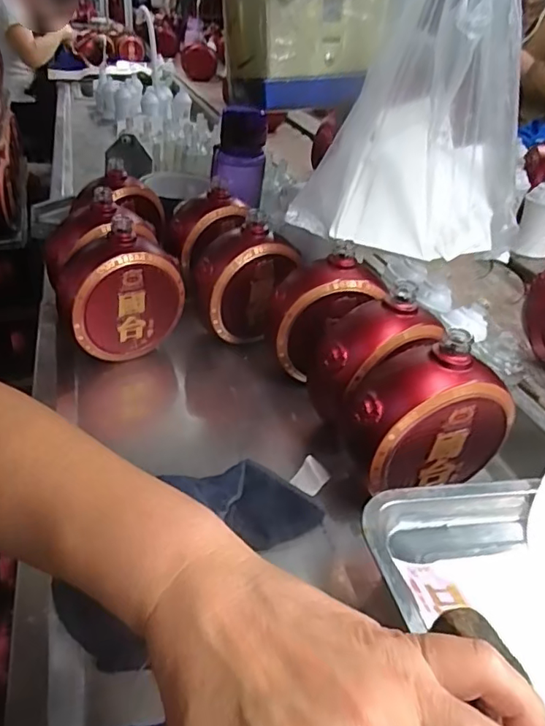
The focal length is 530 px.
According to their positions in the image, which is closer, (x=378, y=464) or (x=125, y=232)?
(x=378, y=464)

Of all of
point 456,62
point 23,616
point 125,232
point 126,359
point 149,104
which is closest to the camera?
point 23,616

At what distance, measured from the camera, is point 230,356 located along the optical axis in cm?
62.5

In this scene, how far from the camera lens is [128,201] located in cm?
70.9

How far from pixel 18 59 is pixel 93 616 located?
8.098ft

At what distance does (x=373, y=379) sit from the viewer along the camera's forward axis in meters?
0.45

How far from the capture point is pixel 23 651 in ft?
1.26

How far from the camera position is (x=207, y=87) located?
2.12 metres

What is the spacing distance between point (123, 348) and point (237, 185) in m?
0.33

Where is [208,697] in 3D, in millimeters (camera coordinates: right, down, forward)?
(-22, 106, 170)

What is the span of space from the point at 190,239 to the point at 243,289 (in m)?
0.13

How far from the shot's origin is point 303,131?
1.60 m

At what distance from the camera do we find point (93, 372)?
59.0 cm

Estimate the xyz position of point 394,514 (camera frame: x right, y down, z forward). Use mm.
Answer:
(80, 104, 385)

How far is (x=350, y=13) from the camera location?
1.746 ft

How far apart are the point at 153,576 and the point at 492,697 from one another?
0.395ft

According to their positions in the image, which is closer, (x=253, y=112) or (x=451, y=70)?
(x=451, y=70)

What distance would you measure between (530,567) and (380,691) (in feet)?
0.87

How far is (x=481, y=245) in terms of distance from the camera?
0.54m

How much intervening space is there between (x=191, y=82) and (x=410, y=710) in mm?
2418

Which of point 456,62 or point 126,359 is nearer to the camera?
point 456,62

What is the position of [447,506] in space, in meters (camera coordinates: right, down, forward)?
(0.121, 0.102, 0.403)

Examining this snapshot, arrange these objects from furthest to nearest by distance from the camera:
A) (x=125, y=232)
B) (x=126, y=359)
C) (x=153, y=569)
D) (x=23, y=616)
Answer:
(x=126, y=359) → (x=125, y=232) → (x=23, y=616) → (x=153, y=569)
